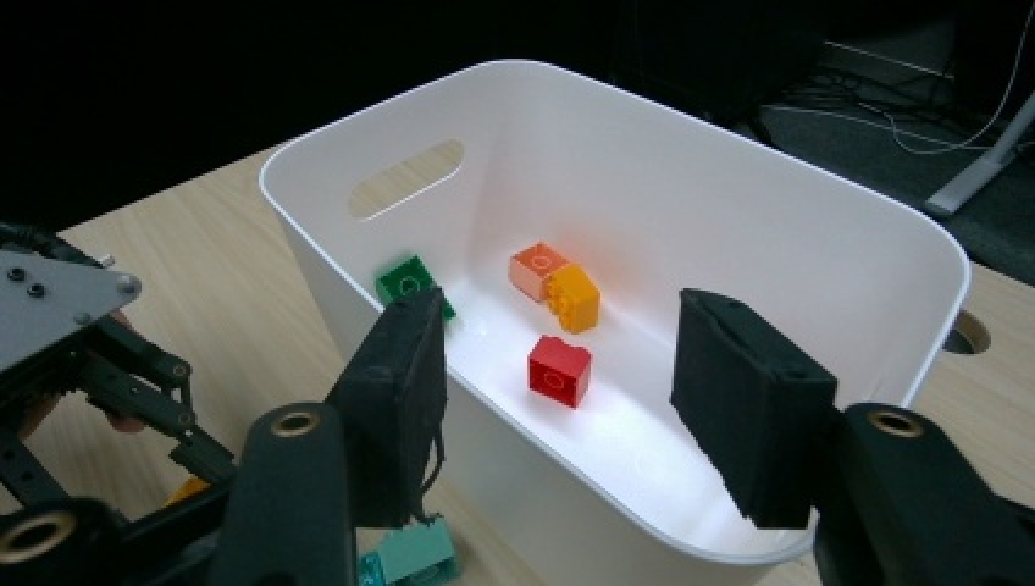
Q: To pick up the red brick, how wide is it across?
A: 0.036 metres
